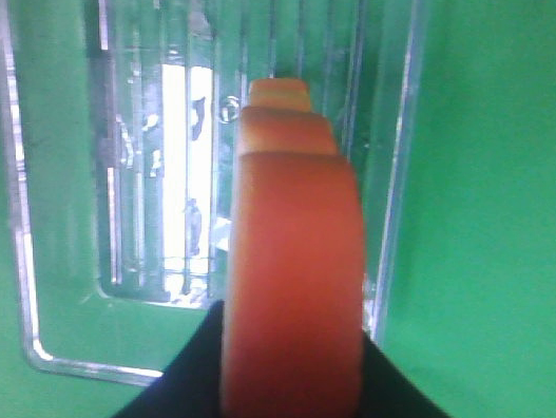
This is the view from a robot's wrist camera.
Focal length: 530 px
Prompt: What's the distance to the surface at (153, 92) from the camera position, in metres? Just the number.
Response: 0.220

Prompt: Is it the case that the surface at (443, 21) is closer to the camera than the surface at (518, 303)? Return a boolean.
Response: true

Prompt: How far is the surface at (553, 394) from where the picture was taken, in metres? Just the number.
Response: 0.244

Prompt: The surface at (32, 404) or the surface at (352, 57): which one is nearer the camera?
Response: surface at (352, 57)

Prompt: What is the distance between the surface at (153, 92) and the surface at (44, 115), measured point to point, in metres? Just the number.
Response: 0.050

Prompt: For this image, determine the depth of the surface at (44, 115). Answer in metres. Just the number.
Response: 0.228

